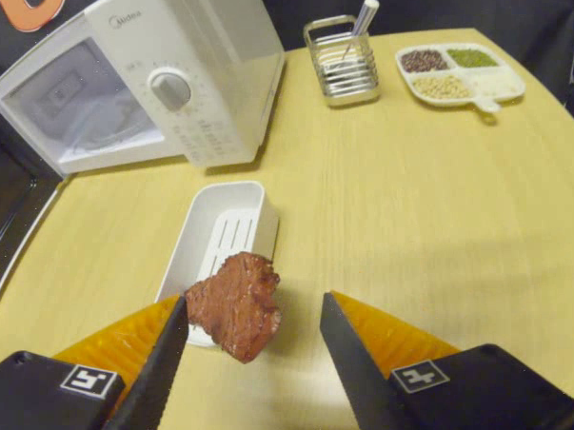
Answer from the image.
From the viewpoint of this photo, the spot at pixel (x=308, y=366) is 20.0 centimetres away.
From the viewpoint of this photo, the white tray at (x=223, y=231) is 28.0 centimetres away.
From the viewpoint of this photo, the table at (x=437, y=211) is 25.1 centimetres away.
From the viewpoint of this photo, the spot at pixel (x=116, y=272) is 29.5 centimetres away.
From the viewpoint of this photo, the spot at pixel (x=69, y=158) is 41.1 centimetres away.
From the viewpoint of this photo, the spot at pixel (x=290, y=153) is 35.4 centimetres away.
